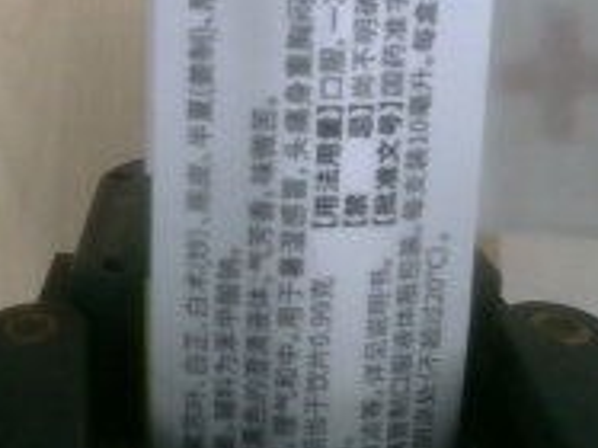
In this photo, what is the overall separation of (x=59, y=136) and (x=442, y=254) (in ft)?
0.533

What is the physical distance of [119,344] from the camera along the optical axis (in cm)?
7.6

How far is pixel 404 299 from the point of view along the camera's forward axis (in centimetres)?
7.2

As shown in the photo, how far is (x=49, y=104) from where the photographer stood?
0.203 meters

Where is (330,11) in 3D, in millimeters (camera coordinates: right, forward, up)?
(3, 62, 19)

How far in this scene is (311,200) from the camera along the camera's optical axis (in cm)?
6.6

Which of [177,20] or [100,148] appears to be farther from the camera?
[100,148]

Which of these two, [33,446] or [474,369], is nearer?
[33,446]

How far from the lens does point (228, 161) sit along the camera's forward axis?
2.54 inches

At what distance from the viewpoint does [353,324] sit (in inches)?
2.79

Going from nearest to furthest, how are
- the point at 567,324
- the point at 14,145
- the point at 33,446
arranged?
1. the point at 33,446
2. the point at 567,324
3. the point at 14,145

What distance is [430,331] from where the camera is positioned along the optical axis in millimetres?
74

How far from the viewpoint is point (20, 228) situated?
0.682 feet

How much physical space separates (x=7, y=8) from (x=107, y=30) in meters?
0.031

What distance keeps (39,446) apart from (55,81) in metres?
0.167

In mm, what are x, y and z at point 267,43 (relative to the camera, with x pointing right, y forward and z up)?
(-3, 62, 16)

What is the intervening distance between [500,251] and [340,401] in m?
0.183

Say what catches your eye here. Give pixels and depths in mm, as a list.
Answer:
- white medicine box (318,104): 64 mm
